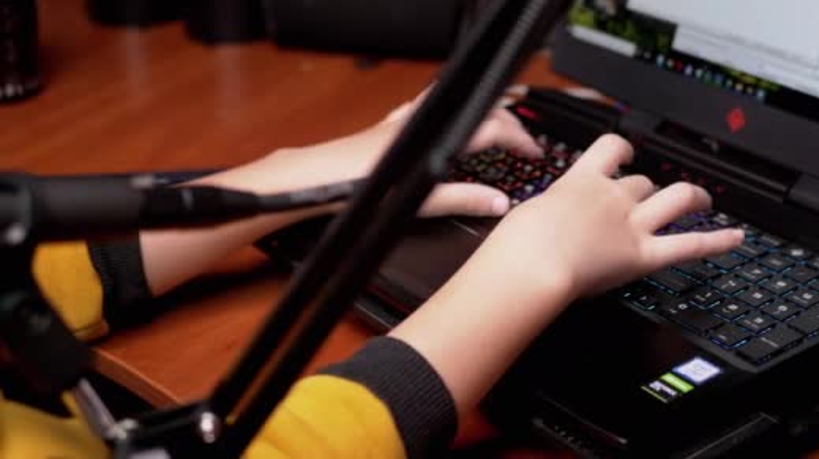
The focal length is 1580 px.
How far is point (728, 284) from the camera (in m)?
1.132
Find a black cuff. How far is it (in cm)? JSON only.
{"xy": [122, 281], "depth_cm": 115.1}
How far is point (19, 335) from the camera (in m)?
0.784
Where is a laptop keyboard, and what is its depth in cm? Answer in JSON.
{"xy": [721, 286], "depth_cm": 113.0}
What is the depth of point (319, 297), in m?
0.799
